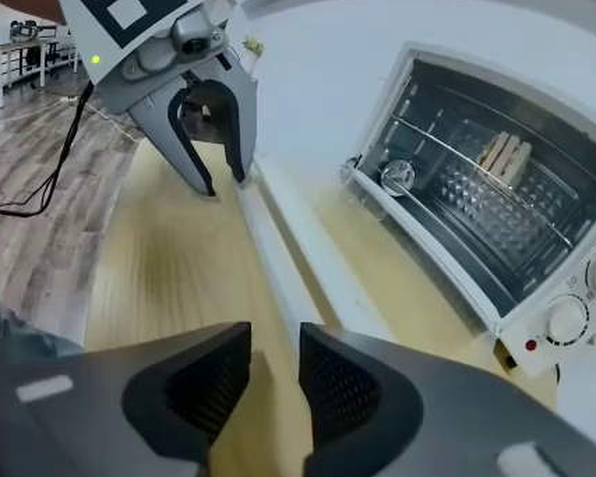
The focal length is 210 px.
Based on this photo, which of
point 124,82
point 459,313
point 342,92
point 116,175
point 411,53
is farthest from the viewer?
point 116,175

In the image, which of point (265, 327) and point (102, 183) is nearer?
point (265, 327)

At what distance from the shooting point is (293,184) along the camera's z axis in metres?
0.302

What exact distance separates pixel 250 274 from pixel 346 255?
0.329ft

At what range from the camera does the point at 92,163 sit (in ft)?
3.516

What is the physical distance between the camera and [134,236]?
136 millimetres

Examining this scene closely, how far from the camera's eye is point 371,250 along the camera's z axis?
23.7 centimetres

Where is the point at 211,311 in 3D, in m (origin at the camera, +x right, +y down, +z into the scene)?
(-0.053, 0.047, 0.123)

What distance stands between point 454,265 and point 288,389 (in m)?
0.251

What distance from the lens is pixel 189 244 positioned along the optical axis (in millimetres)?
153

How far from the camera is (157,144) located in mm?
135

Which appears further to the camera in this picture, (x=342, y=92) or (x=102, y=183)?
(x=102, y=183)

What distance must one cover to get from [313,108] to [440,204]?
0.734m

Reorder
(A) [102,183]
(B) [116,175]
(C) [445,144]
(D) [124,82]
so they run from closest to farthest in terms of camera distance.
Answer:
(D) [124,82] < (C) [445,144] < (A) [102,183] < (B) [116,175]

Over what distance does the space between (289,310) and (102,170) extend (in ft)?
5.677

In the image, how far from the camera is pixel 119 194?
15.8cm

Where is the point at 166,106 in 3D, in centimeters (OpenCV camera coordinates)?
(-9.9, -10.1, 12.6)

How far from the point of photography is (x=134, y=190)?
0.556 ft

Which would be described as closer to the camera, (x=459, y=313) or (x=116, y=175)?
(x=459, y=313)

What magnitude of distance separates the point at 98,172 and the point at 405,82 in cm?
174.7

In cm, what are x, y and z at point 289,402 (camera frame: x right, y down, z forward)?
(-0.3, 9.0, 10.1)

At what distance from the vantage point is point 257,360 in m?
0.112

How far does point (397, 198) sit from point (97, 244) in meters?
1.229
